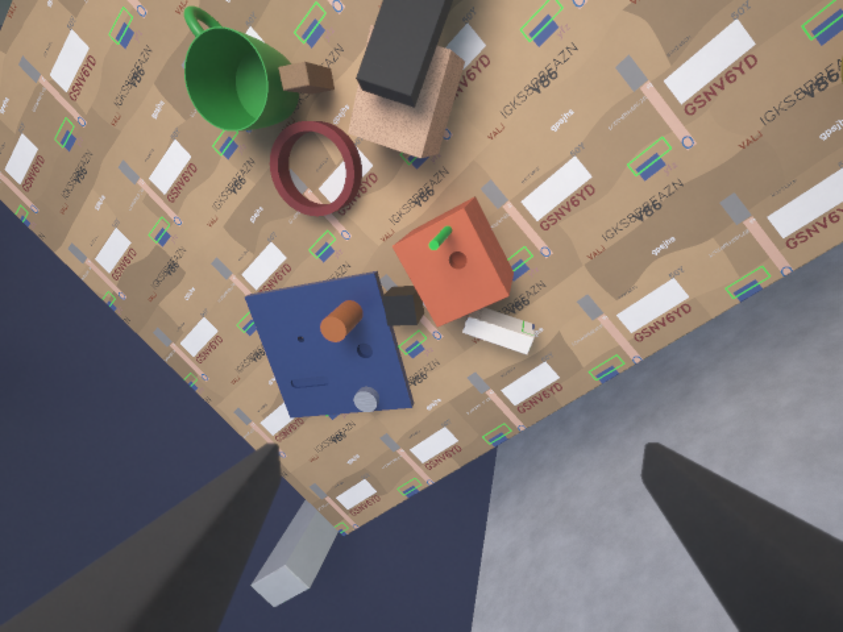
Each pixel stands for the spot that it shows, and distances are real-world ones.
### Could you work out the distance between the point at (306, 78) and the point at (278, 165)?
103 millimeters

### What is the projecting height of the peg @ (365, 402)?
12 millimeters

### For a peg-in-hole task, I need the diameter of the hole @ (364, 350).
20 millimeters

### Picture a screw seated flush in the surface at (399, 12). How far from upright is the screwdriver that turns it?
22 deg

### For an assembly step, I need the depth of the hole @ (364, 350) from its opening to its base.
8 millimeters

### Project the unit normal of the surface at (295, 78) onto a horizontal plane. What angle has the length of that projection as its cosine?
90 deg

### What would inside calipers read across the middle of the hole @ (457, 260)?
17 millimeters

